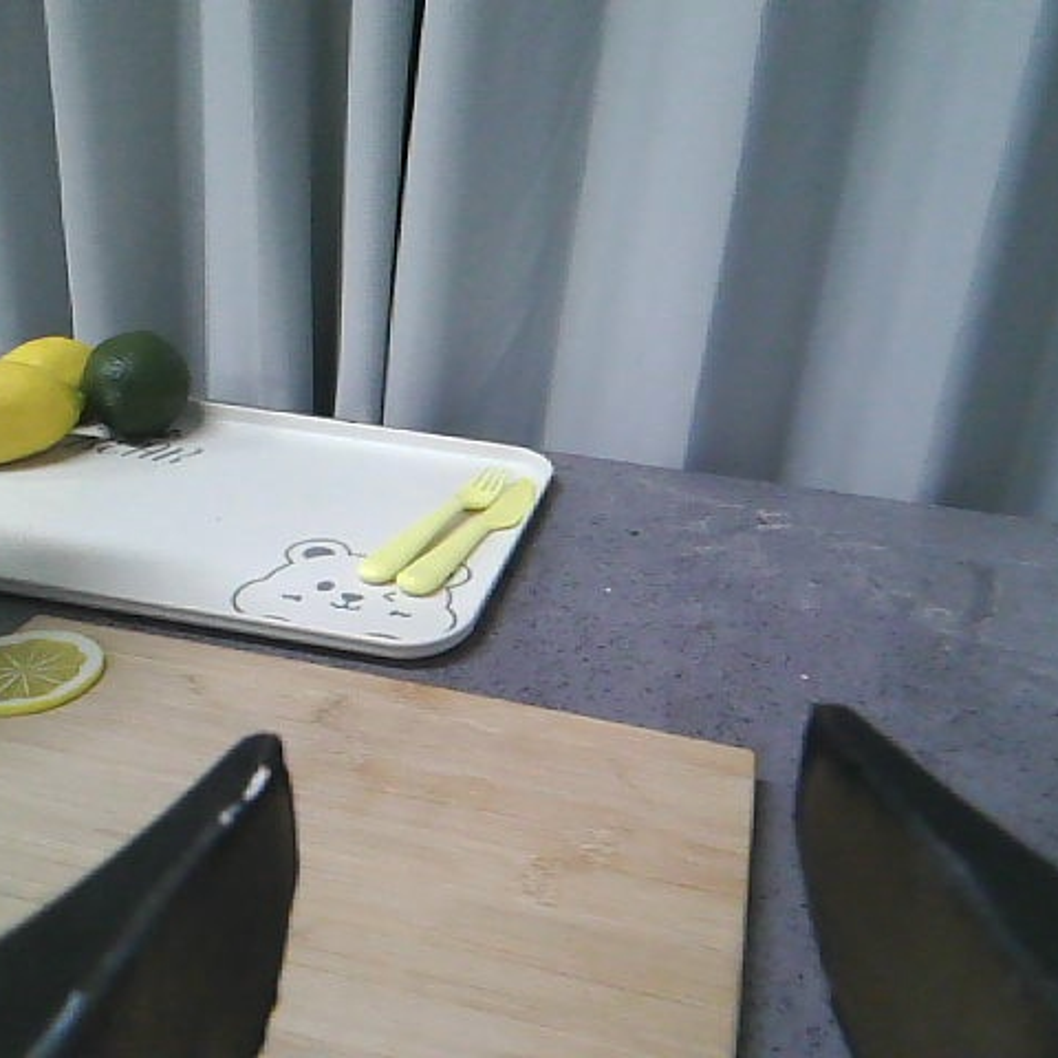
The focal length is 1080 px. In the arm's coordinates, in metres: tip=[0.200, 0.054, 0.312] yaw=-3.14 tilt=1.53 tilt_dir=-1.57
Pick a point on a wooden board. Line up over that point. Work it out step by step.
Wooden board: pixel (523, 876)
Where the gripper would land: below the picture
Offset right in the picture ≈ -0.003 m
Offset up in the picture ≈ 0.194 m
Picture right, in the arm's axes = (cos(yaw), sin(yaw)) = (cos(-3.14), sin(-3.14)) = (-1.000, -0.002)
Picture up, in the arm's axes = (-sin(yaw), cos(yaw)) = (0.002, -1.000)
Move = offset right × picture right + offset up × picture up = -0.003 × (-1.000, -0.002) + 0.194 × (0.002, -1.000) = (0.003, -0.194) m
New position = tip + move = (0.200, 0.054) + (0.003, -0.194) = (0.203, -0.140) m
Distance to move = √(0.003² + (-0.194)²) = 0.194 m
Lined up to begin with (within 0.02 m)? 0.194 ≥ 0.02, so no
